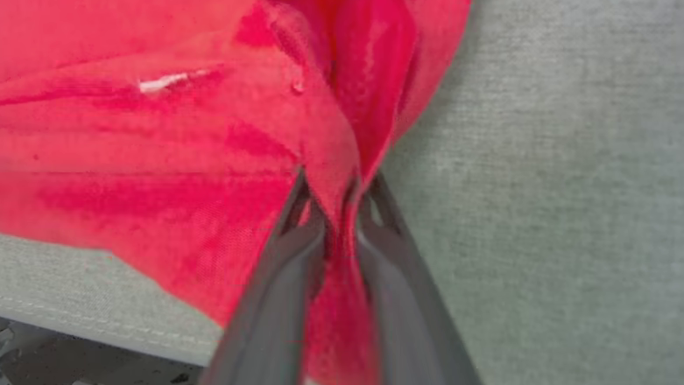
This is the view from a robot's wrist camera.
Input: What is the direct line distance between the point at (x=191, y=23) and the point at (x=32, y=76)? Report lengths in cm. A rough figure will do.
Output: My estimate is 7 cm.
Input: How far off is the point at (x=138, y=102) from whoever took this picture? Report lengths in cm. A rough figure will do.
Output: 14 cm.
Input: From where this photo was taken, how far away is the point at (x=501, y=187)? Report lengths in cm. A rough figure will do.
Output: 11 cm or so.
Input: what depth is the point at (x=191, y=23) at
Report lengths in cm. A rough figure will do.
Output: That's 14 cm.
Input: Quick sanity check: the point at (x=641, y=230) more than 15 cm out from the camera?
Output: No.
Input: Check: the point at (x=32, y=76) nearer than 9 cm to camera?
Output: No.
